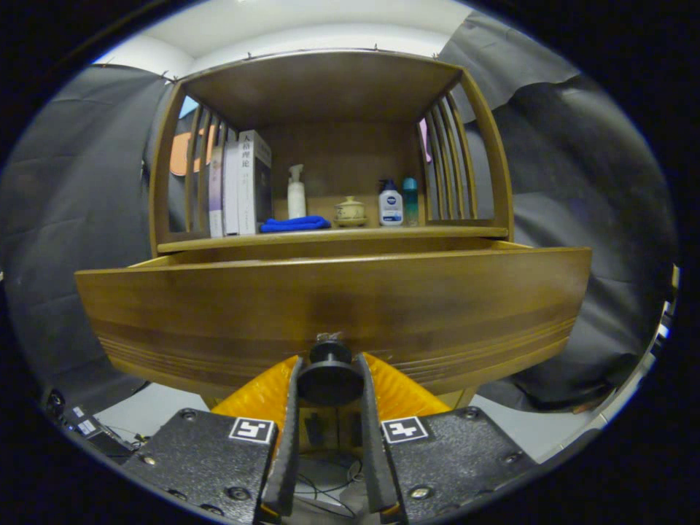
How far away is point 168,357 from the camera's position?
13.1 centimetres

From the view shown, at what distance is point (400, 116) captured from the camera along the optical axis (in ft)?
1.691

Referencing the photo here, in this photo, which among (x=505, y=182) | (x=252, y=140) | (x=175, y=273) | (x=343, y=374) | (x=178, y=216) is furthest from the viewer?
(x=178, y=216)

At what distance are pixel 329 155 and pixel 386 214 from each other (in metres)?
0.243

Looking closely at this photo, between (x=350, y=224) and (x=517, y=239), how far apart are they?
72.3cm

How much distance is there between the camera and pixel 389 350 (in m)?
0.138

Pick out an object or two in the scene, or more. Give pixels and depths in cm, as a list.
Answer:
- wooden drawer (335, 306): 13.0 cm

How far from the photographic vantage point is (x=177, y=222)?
929 millimetres

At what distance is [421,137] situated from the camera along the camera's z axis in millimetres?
527

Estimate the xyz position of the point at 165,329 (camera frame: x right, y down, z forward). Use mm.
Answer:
(-136, 57, 126)

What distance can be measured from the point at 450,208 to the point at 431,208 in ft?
0.379

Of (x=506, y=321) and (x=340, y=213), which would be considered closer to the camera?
(x=506, y=321)

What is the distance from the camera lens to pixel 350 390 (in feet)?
0.310

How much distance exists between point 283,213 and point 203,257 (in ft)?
1.141

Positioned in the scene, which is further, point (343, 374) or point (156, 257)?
point (156, 257)

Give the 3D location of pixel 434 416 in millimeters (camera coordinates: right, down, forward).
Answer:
(31, 62, 61)

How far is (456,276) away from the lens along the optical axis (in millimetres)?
131

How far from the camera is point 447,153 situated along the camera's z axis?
0.437 metres
